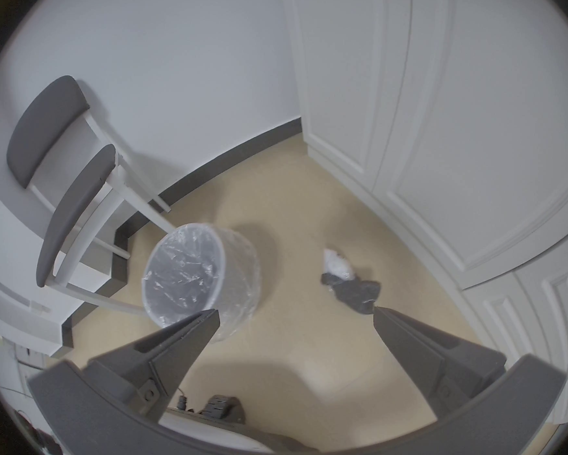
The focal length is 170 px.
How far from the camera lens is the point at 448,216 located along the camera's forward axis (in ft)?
0.906

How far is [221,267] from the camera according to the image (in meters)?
0.297

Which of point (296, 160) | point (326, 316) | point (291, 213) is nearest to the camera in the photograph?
point (326, 316)

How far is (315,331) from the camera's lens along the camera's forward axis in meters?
0.419

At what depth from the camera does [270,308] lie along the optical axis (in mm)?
473

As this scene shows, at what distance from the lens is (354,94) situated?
32.7 centimetres

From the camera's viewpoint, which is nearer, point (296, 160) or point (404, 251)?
point (404, 251)

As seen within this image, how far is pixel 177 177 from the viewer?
28.44 inches

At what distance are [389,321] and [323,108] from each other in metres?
0.588

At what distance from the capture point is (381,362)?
336 mm

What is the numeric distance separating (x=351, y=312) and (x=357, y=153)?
0.468m

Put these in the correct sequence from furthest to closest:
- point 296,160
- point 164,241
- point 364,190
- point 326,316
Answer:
point 296,160, point 364,190, point 326,316, point 164,241

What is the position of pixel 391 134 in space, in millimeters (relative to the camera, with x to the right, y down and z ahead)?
(243, -214, 309)

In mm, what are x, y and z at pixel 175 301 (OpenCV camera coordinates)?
(-261, 175, 344)

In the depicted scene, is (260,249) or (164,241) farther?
(260,249)

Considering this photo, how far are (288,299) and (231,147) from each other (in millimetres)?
733

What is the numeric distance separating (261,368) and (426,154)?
66.7 centimetres

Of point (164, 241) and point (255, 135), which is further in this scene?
point (255, 135)

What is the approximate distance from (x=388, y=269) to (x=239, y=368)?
544mm

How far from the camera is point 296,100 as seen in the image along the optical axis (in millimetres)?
743

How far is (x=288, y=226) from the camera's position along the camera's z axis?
0.603 meters

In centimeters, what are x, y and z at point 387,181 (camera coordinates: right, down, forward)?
(28.6, -12.8, 40.6)

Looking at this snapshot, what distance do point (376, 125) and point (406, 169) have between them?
0.427 ft
